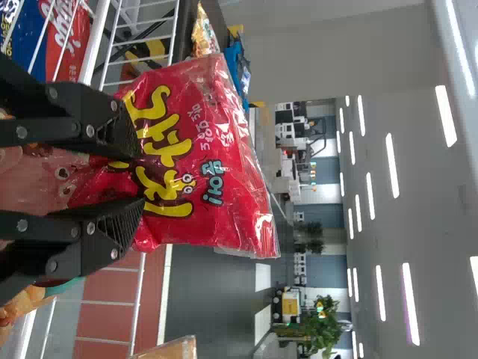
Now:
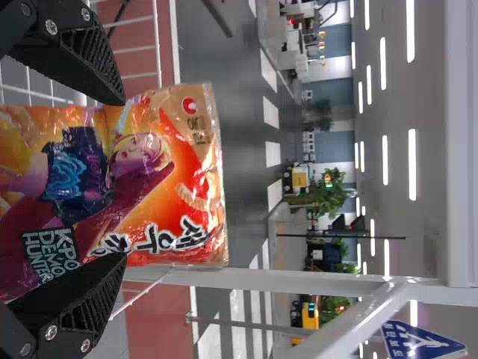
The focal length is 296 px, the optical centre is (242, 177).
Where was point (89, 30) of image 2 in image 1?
moved
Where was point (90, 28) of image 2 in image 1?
moved
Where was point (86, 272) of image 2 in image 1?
on the gripper
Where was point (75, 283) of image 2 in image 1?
on the gripper
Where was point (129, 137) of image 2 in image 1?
out of view
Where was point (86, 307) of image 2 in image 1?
on the gripper
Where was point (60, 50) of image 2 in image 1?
on the gripper
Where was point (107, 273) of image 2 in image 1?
on the gripper
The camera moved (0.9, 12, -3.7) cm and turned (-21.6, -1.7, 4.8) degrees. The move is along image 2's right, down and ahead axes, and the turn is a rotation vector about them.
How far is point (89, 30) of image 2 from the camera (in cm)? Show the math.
Match in image 1: it moved, so can't triangulate
Estimated depth ≈ 12.4 cm
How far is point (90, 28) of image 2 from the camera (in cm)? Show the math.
Match in image 1: it moved, so can't triangulate
Estimated depth ≈ 12.5 cm
